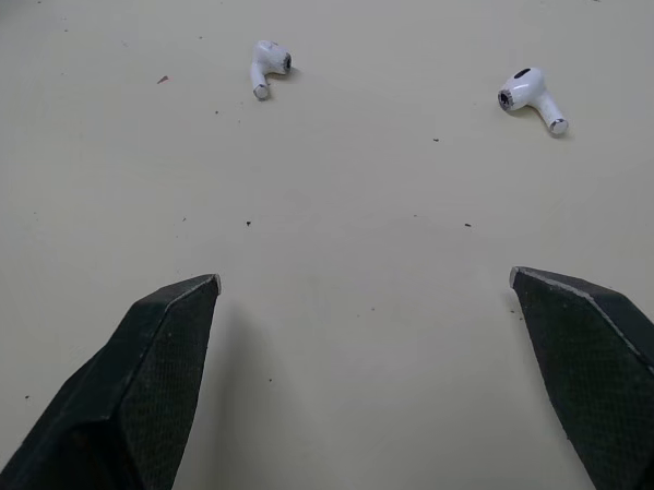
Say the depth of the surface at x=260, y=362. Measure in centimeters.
around 10.3cm
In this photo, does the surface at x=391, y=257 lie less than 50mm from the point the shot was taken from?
no
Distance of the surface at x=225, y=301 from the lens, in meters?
around 0.114m
